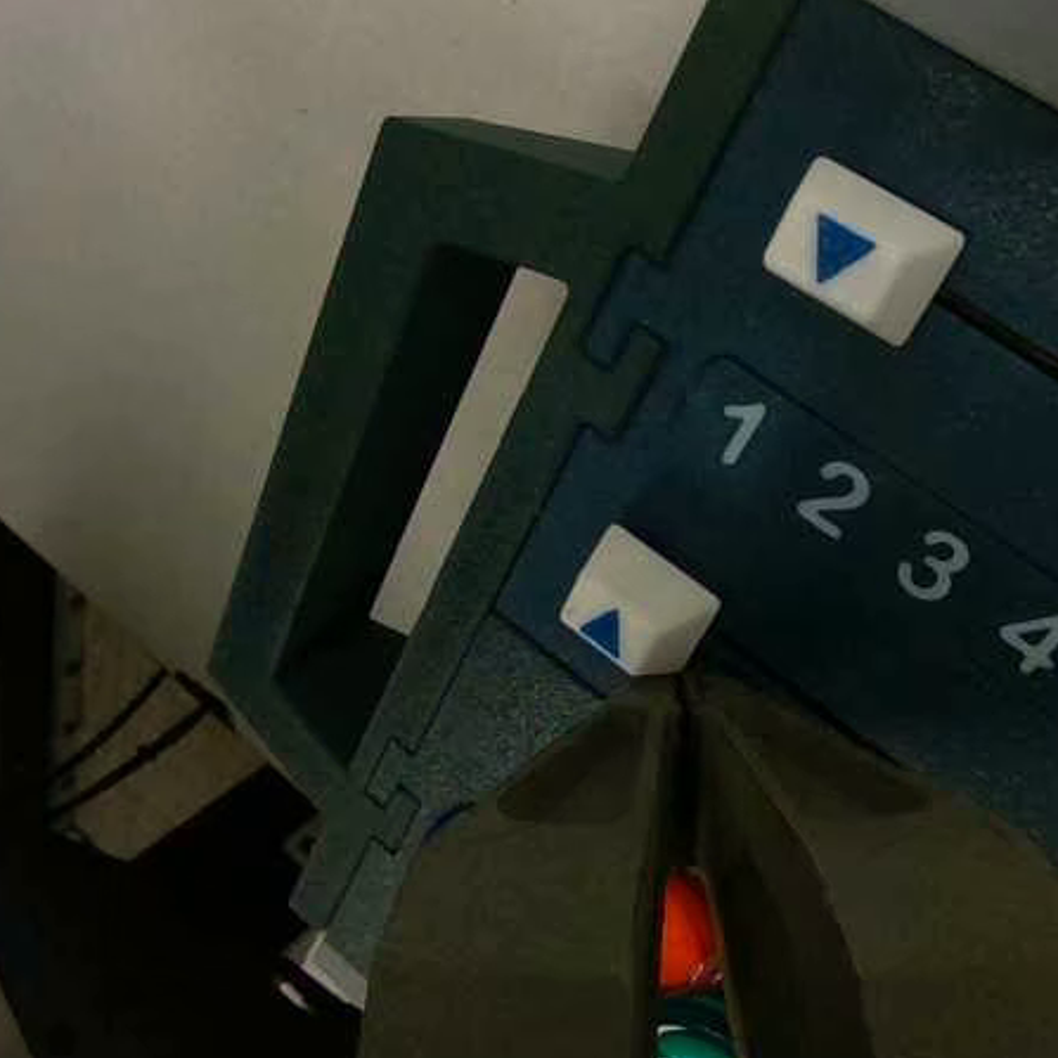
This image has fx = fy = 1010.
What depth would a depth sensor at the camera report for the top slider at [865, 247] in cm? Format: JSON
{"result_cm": 10.4}

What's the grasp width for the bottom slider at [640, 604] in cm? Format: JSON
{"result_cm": 1.9}

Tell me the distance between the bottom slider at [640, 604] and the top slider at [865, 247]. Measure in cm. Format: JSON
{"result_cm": 5.8}

